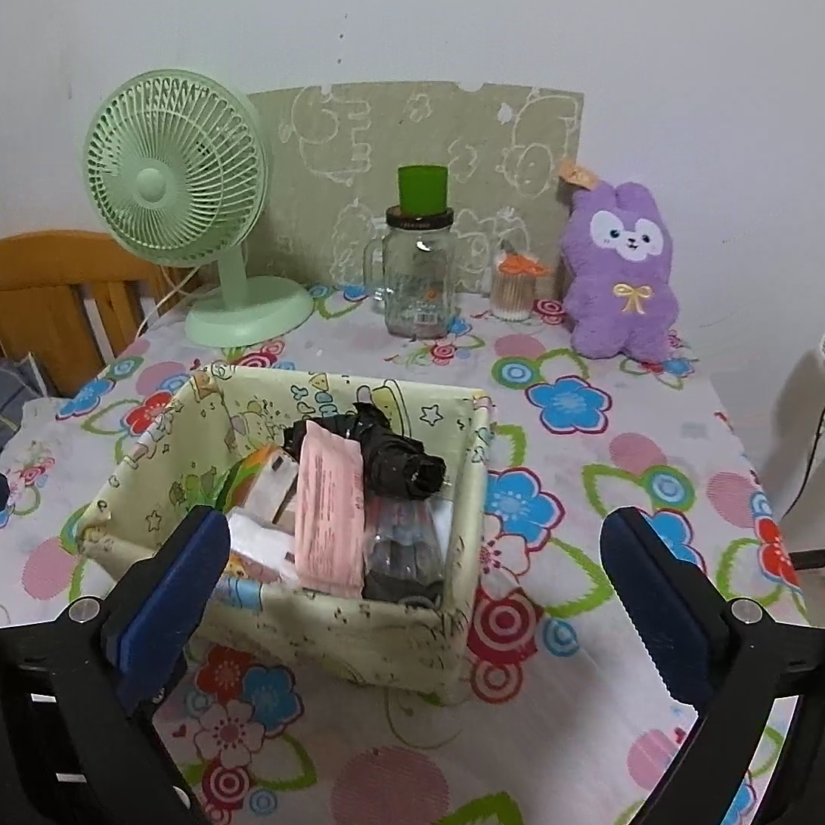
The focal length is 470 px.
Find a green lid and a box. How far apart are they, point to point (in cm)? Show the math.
Green lid: at (423, 184), depth ≈ 43.8 cm
Box: at (230, 410), depth ≈ 31.2 cm
Gap in the image plane ≈ 25.8 cm
Depth gap = 43.8 − 31.2 = 12.6 cm
Distance = √(gap in the image plane² + depth gap²) = √(25.8² + 12.6²) = 28.7 cm
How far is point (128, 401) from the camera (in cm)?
43.2
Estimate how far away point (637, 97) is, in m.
0.447
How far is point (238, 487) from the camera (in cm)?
25.6
